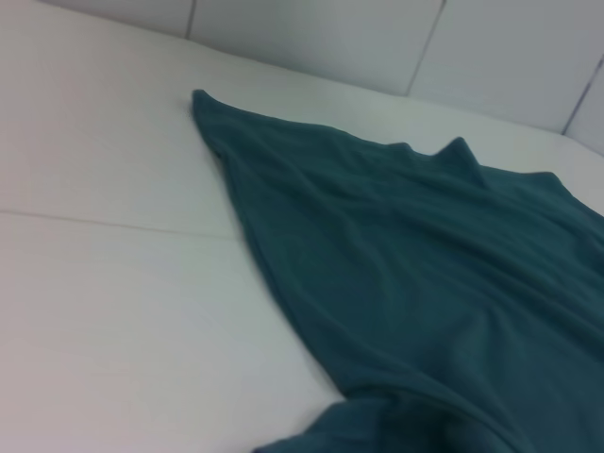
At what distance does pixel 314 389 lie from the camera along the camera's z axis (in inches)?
10.93

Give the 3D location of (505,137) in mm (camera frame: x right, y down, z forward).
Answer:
(350, -156, 969)

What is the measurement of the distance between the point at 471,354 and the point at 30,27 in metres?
0.62

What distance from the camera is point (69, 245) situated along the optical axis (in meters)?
0.32

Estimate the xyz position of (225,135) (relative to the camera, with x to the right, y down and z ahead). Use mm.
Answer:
(-66, -89, 537)

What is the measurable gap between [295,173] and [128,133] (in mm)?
146

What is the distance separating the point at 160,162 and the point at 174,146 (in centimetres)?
4.3

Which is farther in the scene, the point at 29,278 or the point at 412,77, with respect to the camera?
the point at 412,77

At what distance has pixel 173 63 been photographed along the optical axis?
2.421ft

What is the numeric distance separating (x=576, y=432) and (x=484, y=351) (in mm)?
62

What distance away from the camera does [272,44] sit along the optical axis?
91.6cm

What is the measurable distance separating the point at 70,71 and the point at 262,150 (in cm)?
22.6

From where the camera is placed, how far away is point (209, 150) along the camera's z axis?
1.698 ft

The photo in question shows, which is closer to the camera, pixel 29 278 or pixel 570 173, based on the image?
pixel 29 278

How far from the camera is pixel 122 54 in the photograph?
0.71 m

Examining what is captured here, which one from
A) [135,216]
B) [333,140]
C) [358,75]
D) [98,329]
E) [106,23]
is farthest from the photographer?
[358,75]

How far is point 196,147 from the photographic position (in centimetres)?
51.4

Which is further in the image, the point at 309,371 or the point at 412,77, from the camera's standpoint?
the point at 412,77

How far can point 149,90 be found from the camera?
61.6cm

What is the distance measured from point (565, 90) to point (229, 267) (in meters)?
0.99

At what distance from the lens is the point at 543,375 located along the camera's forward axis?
338mm

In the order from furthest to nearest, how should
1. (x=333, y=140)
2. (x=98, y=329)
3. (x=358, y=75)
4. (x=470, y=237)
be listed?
1. (x=358, y=75)
2. (x=333, y=140)
3. (x=470, y=237)
4. (x=98, y=329)

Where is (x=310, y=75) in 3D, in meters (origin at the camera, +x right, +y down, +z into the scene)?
(0.025, -0.254, 0.941)
